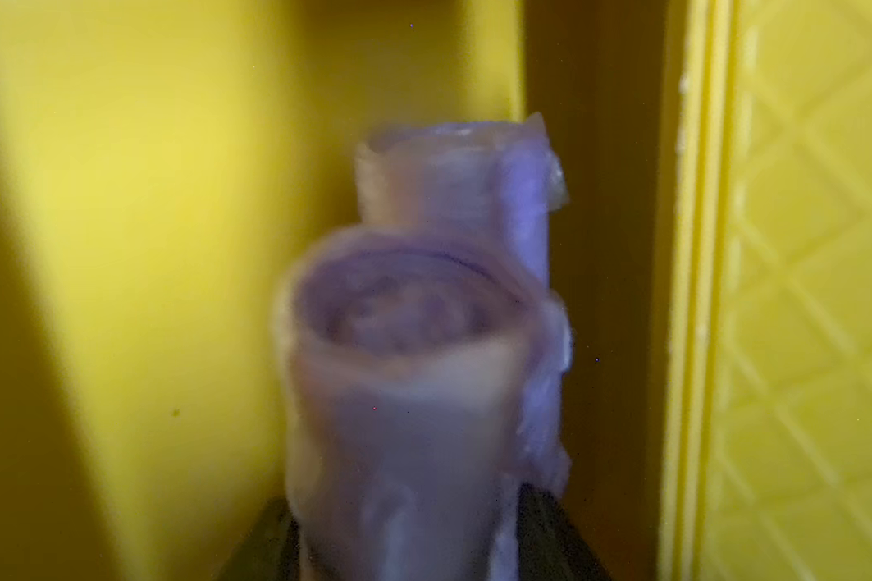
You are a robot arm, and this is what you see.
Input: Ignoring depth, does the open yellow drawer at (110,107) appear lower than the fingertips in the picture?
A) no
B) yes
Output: A) no
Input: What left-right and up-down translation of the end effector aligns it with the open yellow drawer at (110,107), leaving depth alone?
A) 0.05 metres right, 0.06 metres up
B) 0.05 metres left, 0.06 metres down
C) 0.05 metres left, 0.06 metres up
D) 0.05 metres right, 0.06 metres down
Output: C) 0.05 metres left, 0.06 metres up
